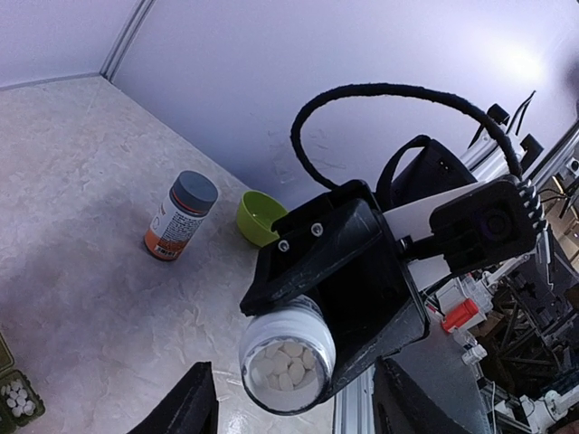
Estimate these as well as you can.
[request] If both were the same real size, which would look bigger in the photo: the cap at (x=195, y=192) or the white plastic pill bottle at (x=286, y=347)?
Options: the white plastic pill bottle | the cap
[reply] the white plastic pill bottle
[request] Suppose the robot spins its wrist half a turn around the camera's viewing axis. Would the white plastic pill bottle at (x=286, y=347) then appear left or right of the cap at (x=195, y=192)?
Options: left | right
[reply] left
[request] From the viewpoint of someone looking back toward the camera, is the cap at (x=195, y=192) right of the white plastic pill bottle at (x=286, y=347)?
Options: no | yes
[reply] yes
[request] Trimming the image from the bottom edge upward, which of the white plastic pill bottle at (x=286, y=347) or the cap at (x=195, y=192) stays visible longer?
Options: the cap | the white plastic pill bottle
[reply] the cap
